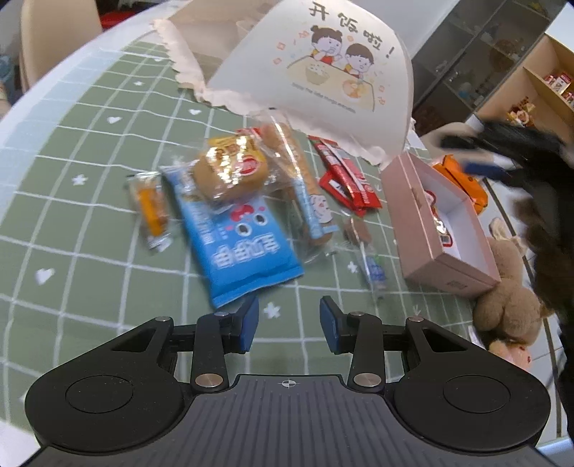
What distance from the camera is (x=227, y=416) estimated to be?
0.05m

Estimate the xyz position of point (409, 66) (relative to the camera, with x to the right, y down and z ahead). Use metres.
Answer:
(0.228, -0.321, 0.392)

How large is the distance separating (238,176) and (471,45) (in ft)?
6.11

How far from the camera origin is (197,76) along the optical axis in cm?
33.9

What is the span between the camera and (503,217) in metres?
0.94

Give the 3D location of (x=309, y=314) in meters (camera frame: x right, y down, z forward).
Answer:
(0.019, 0.068, 0.230)

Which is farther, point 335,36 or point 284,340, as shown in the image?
point 335,36

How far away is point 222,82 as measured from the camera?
33.7 cm

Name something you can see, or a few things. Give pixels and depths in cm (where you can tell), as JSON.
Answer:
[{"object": "green checked tablecloth", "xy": [90, 216], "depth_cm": 18.0}, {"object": "clear wrapped sweet", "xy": [366, 252]}, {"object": "clear wrapper", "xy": [230, 172]}, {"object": "pink open box", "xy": [423, 230], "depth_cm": 30.4}, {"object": "blue packet", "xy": [244, 244], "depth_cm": 22.0}, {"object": "orange packet", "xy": [463, 180], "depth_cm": 45.2}]

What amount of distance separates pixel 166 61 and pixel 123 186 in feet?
0.95

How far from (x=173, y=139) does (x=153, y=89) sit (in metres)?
0.12

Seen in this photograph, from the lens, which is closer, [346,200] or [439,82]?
[346,200]

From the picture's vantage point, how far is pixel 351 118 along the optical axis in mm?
407

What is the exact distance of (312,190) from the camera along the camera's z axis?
0.857ft

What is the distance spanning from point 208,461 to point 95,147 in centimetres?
28.9

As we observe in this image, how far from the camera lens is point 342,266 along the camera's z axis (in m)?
0.28

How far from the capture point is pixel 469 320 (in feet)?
1.12

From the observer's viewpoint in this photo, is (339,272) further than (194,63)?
No
